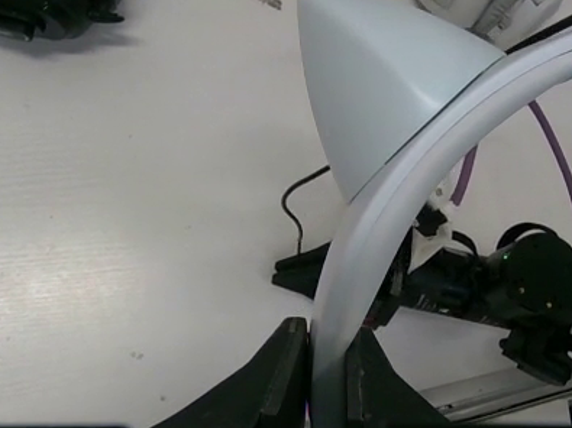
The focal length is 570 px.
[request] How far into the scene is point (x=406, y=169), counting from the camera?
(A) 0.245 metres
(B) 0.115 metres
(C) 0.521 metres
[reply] (B) 0.115 metres
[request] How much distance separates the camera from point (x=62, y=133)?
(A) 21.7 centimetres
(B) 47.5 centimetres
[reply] (B) 47.5 centimetres
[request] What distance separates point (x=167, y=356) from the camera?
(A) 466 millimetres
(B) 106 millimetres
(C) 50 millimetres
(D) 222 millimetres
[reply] (A) 466 millimetres
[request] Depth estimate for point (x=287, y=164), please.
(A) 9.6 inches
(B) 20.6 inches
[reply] (B) 20.6 inches
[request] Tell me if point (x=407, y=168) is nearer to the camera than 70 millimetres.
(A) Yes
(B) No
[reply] (B) No
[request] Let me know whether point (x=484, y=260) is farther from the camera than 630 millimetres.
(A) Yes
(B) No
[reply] (B) No
